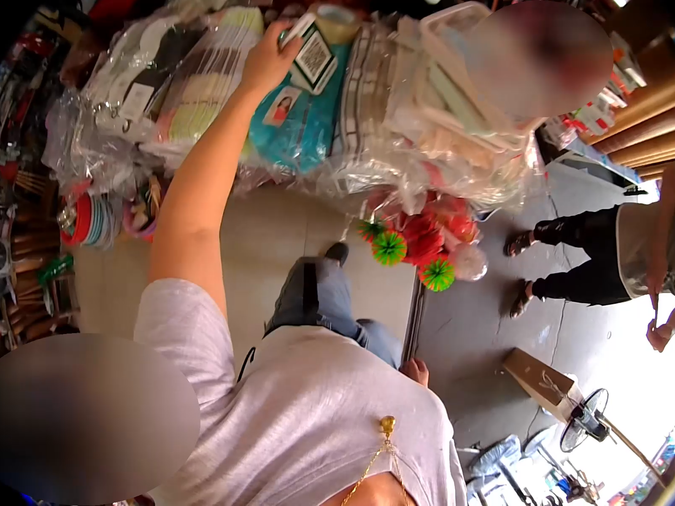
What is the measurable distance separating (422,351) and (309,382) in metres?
1.269

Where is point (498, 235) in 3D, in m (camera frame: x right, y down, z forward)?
(0.872, -0.097, 1.215)

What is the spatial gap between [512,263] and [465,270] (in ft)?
3.123

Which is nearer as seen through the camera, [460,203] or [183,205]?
[183,205]

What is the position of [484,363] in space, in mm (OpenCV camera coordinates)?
(865, 657, 1252)

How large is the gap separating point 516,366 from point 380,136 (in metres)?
1.458

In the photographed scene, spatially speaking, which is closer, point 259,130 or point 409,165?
point 259,130

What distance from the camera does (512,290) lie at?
1.222m

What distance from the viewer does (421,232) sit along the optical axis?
0.652 meters

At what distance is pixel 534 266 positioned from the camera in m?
1.202

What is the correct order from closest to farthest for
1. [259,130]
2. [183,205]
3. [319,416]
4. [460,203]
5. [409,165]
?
[319,416], [183,205], [259,130], [409,165], [460,203]

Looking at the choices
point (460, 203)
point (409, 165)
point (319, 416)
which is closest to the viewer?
point (319, 416)

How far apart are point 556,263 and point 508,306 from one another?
1.538ft

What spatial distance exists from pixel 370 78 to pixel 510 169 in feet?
1.064

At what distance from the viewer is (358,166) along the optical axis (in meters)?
0.440

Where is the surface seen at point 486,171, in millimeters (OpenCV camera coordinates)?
(284, -157, 420)

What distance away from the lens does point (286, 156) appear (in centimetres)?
41.7

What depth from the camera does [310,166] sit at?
0.446 m

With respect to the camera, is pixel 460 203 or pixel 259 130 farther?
pixel 460 203

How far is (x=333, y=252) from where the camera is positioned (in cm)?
131.3

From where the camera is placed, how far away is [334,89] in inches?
16.18

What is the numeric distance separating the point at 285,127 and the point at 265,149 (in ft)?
0.167

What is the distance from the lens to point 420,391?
0.256m
